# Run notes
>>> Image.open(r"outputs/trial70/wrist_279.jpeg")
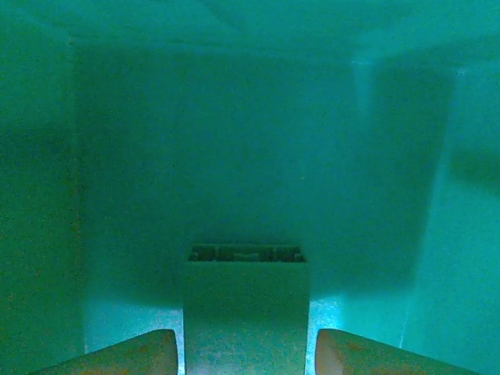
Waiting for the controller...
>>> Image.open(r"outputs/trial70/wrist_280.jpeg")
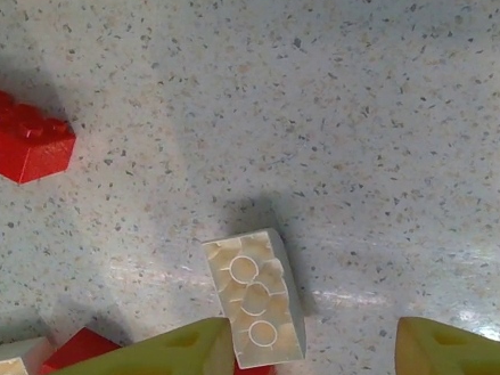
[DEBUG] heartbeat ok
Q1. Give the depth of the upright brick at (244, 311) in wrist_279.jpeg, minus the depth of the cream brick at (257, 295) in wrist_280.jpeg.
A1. -11.2 cm

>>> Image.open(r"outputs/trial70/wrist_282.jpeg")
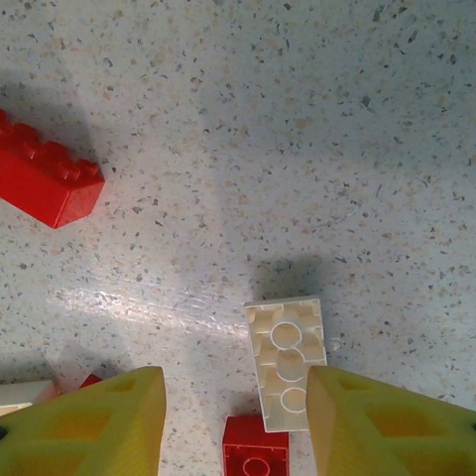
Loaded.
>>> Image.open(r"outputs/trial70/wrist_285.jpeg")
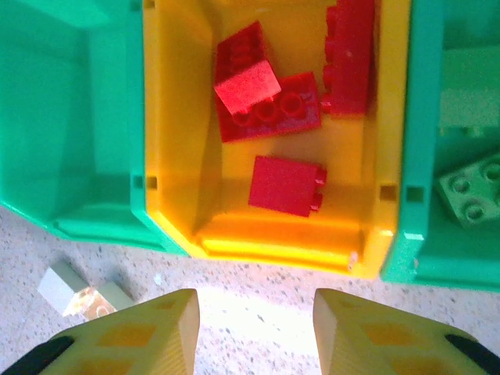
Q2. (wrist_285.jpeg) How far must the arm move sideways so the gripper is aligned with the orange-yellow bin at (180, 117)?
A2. left by 4.2 cm

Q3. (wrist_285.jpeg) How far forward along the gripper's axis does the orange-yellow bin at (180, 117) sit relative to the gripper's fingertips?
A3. approximately 10.3 cm

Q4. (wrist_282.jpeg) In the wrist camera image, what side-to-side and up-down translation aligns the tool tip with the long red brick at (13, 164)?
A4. left by 8.7 cm, up by 3.3 cm

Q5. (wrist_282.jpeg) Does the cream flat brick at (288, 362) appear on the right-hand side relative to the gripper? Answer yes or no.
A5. yes

